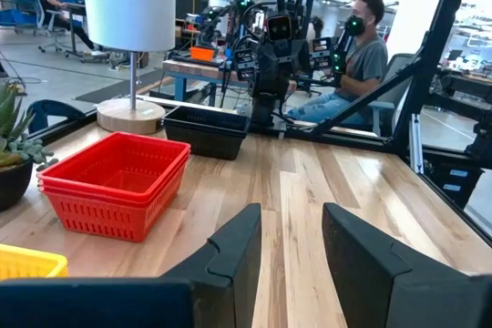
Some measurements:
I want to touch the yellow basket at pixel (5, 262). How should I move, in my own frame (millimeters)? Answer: left 191 millimeters; down 75 millimeters; forward 68 millimeters
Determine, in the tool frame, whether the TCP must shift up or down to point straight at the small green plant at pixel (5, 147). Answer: down
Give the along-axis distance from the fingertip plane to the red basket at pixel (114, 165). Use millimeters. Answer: 305 millimeters
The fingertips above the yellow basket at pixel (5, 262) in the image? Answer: yes
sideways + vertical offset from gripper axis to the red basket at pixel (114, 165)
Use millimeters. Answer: left 237 millimeters; down 89 millimeters
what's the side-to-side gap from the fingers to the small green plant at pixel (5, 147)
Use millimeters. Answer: left 301 millimeters
